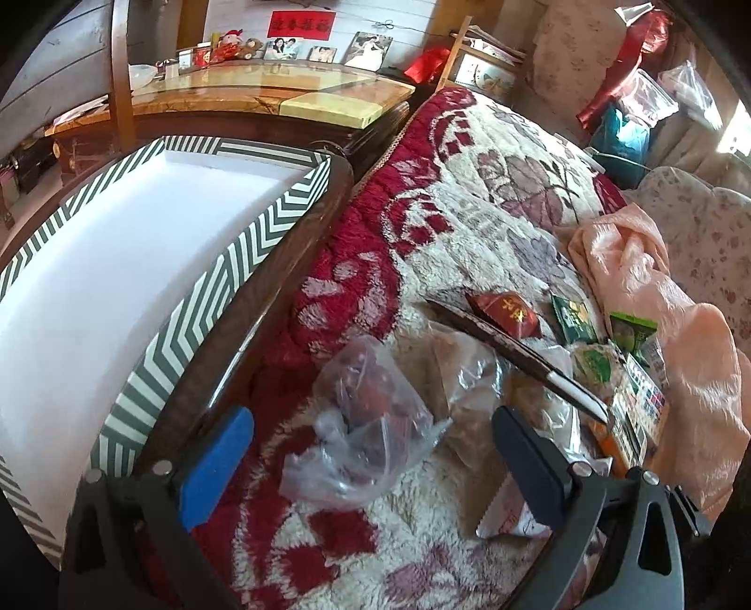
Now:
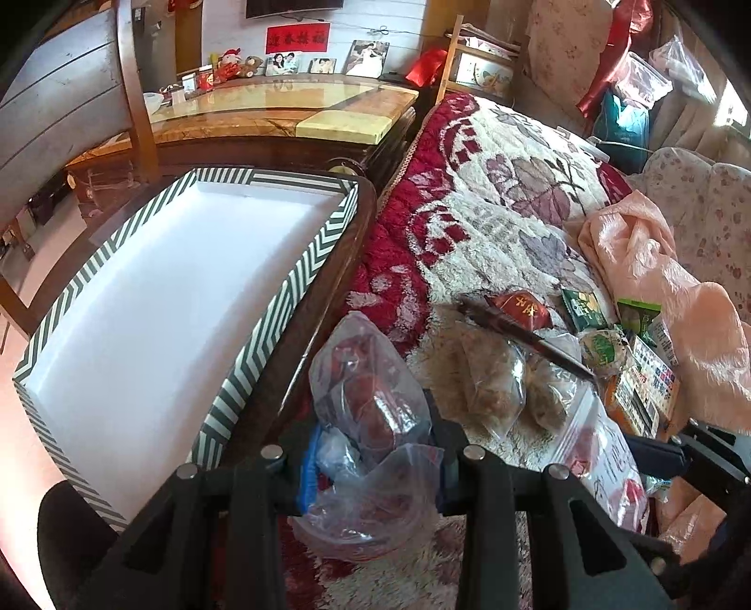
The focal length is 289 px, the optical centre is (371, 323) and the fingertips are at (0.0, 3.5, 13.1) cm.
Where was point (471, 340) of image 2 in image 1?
[446, 345]
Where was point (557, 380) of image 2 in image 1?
[547, 401]
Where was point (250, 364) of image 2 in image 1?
[167, 355]
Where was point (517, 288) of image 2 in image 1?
[503, 289]
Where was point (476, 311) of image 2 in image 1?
[454, 312]
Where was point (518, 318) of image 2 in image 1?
[505, 324]
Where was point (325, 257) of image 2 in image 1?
[281, 235]
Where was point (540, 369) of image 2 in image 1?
[527, 387]
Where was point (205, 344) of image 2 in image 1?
[136, 325]
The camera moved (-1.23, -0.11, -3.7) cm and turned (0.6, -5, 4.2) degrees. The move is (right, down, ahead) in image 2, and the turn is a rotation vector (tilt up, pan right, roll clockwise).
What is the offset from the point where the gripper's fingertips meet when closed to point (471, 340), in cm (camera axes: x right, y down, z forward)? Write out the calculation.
Match in image 1: (446, 345)
Lens distortion: small
With the camera's turn undone = (446, 345) rotated by (-0.6, 5, -4.2) degrees = (475, 342)
Disparity in x = 475 - 471 = 4 px, too small to triangulate
Estimated depth ≈ 18.6 cm
Right of the camera ≈ 6.7 cm
Down from the camera ≈ 1.1 cm
Offset = (right, down, depth) - fingertips = (6.7, 1.1, 18.6) - (0.0, 3.5, 13.1) = (6.7, -2.4, 5.5) cm
Would closing now pinch that exact spot? no
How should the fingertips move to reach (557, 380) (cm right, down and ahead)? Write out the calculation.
Match in image 1: (547, 401)
Lens distortion: too large to triangulate
Estimated depth ≈ 16.3 cm
Right of the camera ≈ 12.5 cm
Down from the camera ≈ 3.8 cm
Offset = (right, down, depth) - fingertips = (12.5, 3.8, 16.3) - (0.0, 3.5, 13.1) = (12.5, 0.3, 3.2) cm
Would closing now pinch that exact spot? no
